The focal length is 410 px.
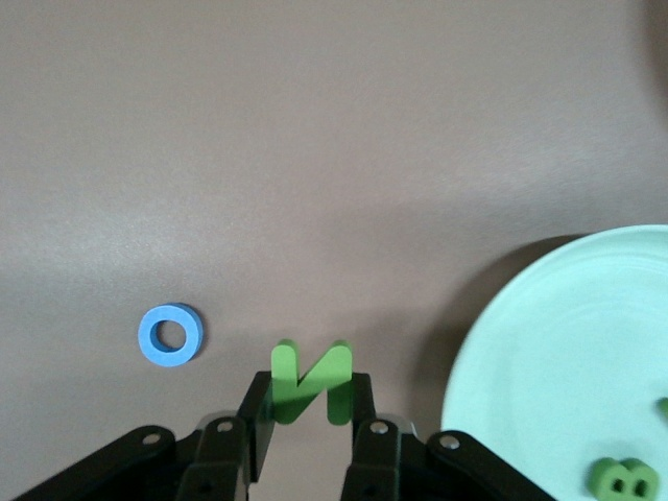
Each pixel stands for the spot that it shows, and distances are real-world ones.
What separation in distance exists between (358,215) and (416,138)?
5.0cm

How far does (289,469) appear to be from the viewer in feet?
0.712

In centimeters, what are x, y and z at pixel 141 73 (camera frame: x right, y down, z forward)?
(-10.1, -9.3, 20.7)

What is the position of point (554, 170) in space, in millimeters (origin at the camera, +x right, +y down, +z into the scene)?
(113, -44, 210)

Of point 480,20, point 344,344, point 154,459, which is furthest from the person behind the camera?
point 480,20

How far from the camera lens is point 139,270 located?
0.695ft

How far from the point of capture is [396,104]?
8.17 inches

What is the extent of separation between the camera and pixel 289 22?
205mm

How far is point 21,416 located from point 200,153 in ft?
0.561

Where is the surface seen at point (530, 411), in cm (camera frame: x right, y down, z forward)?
(10.1, 8.2, 21.0)

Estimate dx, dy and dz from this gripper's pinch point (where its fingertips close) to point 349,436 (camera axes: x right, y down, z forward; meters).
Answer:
(0.017, 0.035, 0.052)

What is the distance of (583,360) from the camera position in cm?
20.9

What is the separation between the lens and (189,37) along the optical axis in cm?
20.6

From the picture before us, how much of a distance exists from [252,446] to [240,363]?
9.3 cm

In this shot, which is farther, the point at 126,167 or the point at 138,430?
the point at 126,167

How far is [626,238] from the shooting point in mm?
191

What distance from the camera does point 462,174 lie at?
0.209 metres

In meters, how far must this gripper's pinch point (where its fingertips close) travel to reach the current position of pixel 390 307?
0.071

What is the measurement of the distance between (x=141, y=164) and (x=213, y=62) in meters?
0.064

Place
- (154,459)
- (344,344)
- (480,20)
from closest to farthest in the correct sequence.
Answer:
(154,459) < (344,344) < (480,20)

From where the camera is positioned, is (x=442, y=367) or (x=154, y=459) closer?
(x=154, y=459)

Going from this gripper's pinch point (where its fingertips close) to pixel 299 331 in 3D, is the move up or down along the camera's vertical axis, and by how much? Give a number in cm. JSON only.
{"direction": "up", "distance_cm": 2.2}

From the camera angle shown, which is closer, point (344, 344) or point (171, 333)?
point (344, 344)

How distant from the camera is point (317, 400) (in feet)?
0.706

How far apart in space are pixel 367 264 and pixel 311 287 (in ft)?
0.104

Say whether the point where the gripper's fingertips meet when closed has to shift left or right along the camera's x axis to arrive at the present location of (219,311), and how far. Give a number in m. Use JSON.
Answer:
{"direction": "left", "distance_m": 0.052}

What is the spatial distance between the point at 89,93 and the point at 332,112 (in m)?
0.126
